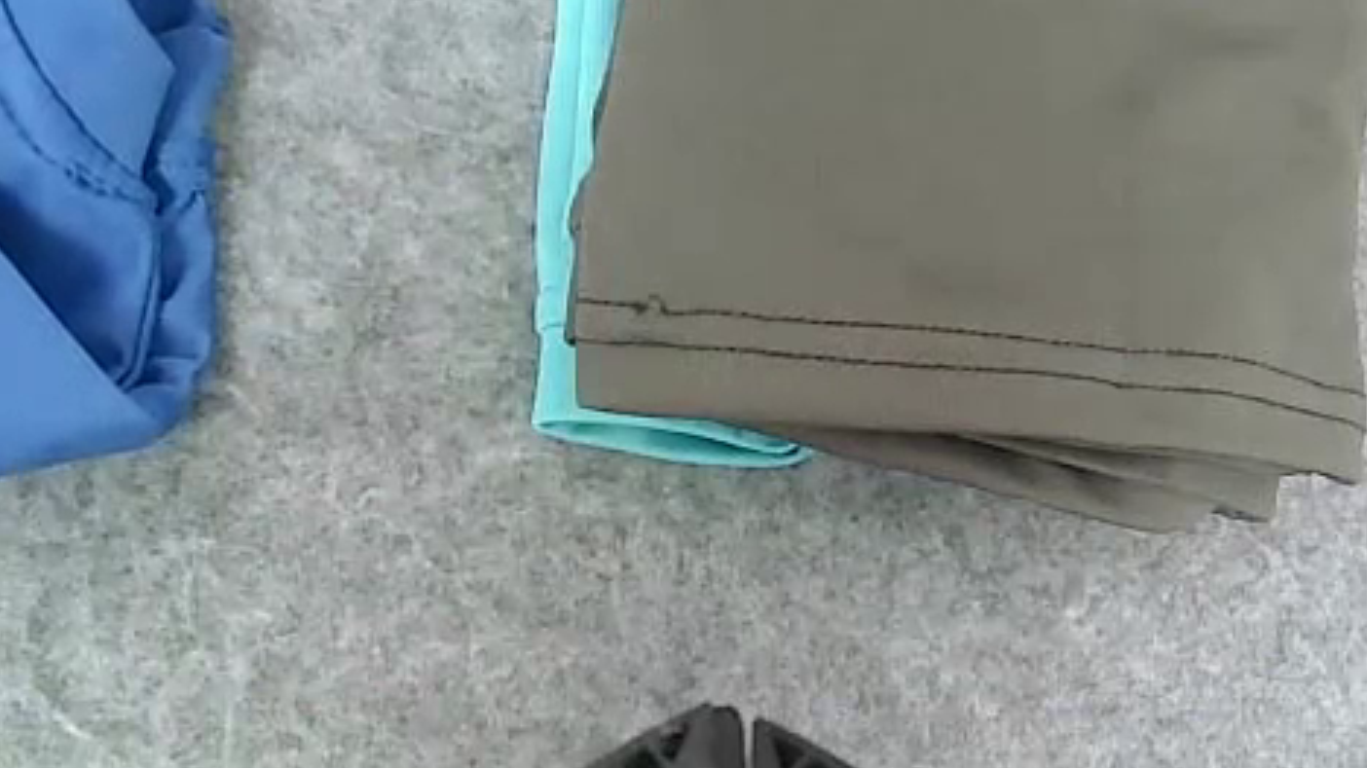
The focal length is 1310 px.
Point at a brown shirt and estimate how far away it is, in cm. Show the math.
Position in the image: (991, 124)
Endpoints: (545, 124), (1361, 188)
Size in pixels = sqrt((1361 - 545)**2 + (188 - 124)**2) = 819 px
Physical size ~ 16.1 cm
Depth = focal length * physical size / size in pixels = 1310 * 16.1 / 819 = 25.8 cm
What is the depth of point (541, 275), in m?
0.25
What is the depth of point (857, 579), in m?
0.27
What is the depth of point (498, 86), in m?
0.26
